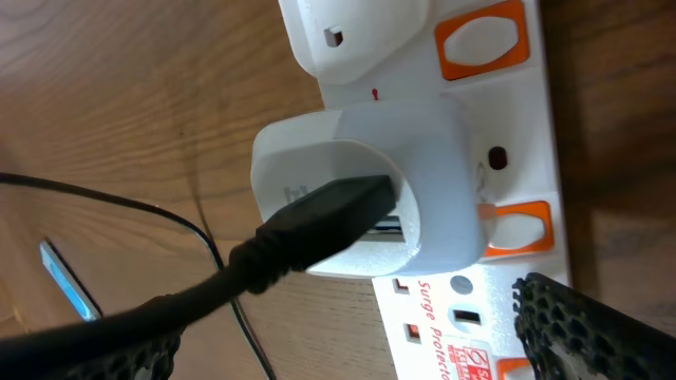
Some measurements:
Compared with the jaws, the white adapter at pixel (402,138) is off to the right.
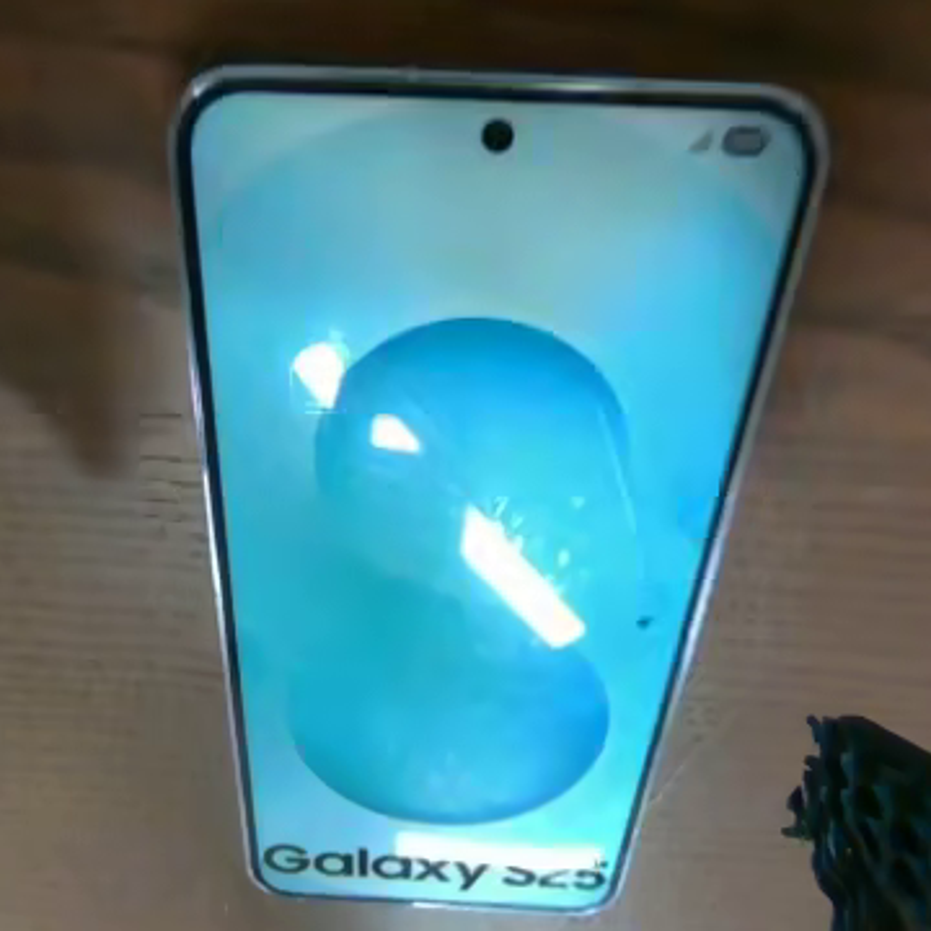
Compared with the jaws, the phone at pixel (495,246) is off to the right.
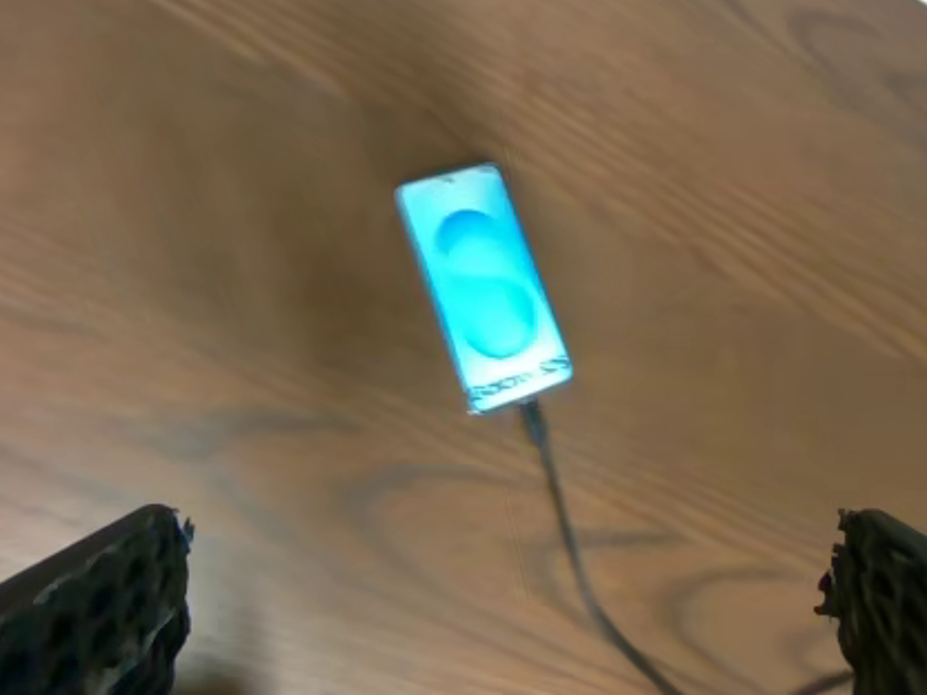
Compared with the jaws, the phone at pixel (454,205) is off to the left.
